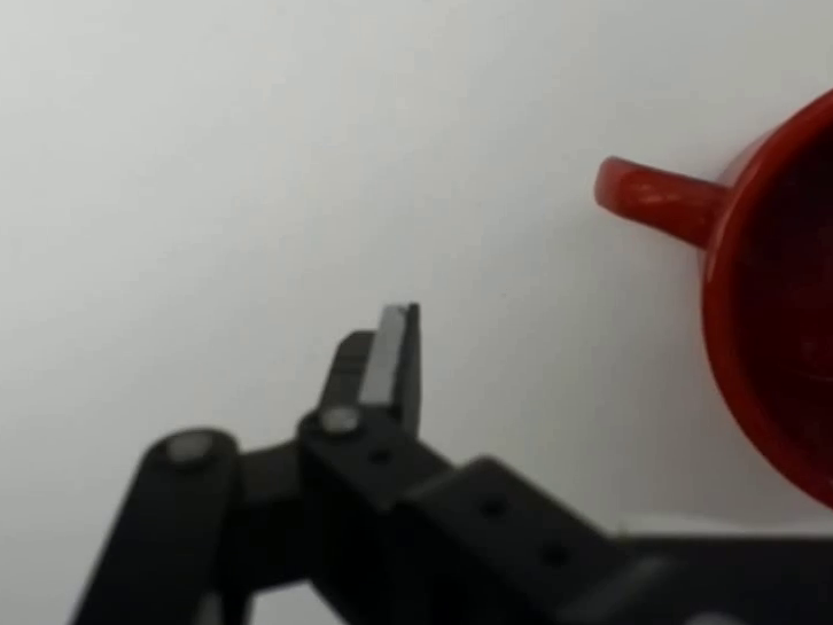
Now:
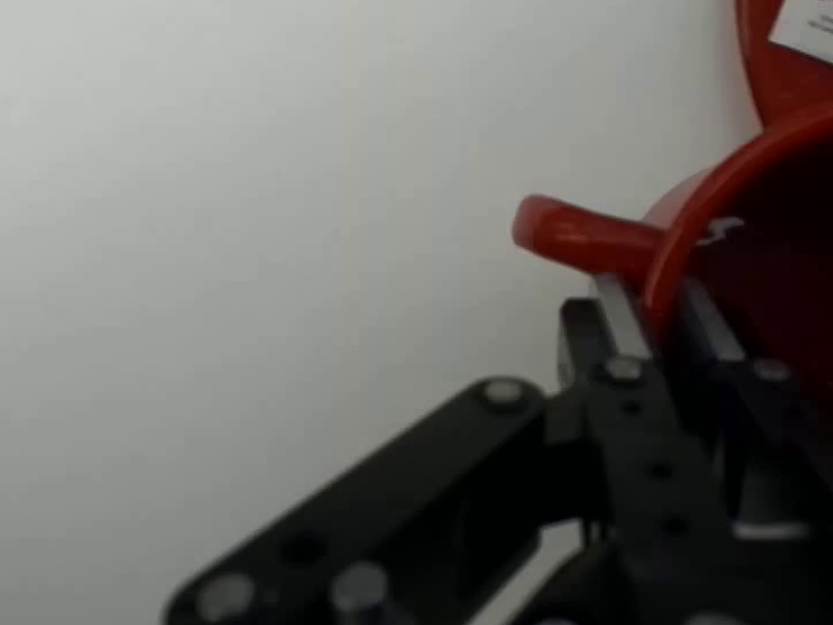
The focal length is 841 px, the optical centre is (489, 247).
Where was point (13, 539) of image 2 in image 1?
out of view
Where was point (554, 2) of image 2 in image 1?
[795, 43]
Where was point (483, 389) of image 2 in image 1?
on the gripper
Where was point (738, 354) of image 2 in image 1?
on the gripper
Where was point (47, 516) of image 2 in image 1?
out of view
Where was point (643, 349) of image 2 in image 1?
on the gripper
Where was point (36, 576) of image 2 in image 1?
out of view
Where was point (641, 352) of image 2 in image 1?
on the gripper
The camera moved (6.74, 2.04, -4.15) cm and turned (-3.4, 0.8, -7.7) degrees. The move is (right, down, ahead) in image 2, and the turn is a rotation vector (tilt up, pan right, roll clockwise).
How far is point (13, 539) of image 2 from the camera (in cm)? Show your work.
Same point in image 1: out of view, so can't triangulate
Depth by eye ≈ 33.8 cm
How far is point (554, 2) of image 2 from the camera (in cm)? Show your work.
Same point in image 1: (795, 43)
Lens distortion: small
Corrected for the turn = (795, 43) rotated by (3.4, -0.8, 7.7) degrees = (814, 34)
Parallax in x = 814 - 554 = 260 px
Pixels from centre = 814 - 489 = 325 px
Depth = (focal length · move right - pixels from centre · move ahead) / parallax = (841 · 6.74 - 325 · (-4.15)) / 260 = (5668.34 - (-1348.75)) / 260 = 7017.09 / 260 = 27.0 cm
